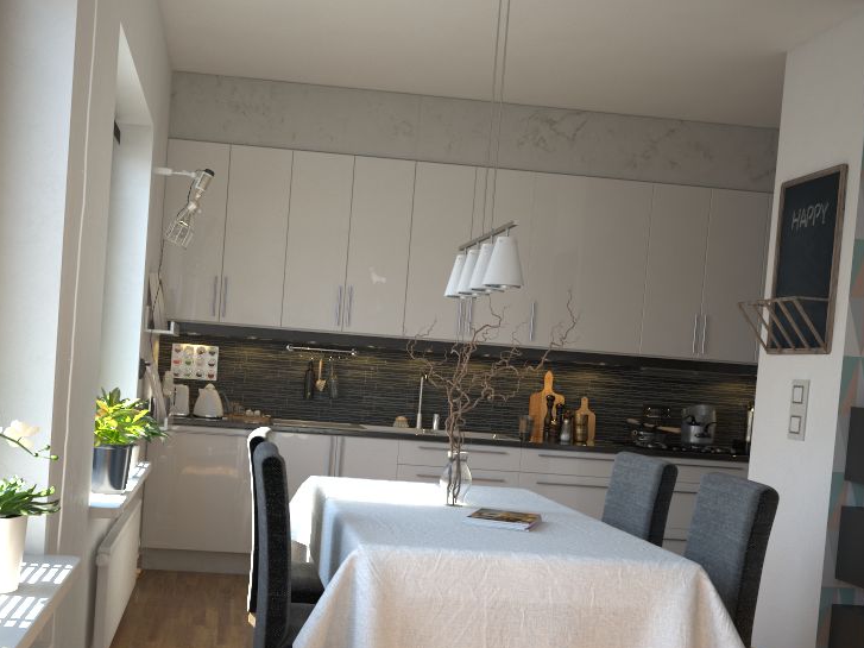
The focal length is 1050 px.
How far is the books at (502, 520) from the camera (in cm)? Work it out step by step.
Endpoints: (469, 514), (539, 522)
True span ≈ 22.2 cm
Apparent span = √((539 − 469)² + (522 − 514)²) = 70 px
Depth = focal length × true span / apparent span = 1050 × 22.2 / 70 = 333.0 cm
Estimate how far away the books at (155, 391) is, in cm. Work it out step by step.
Endpoints: (149, 359), (163, 421)
True span ≈ 32.8 cm
Apparent span = √((163 − 149)² + (421 − 359)²) = 64 px
Depth = focal length × true span / apparent span = 1050 × 32.8 / 64 = 538.1 cm
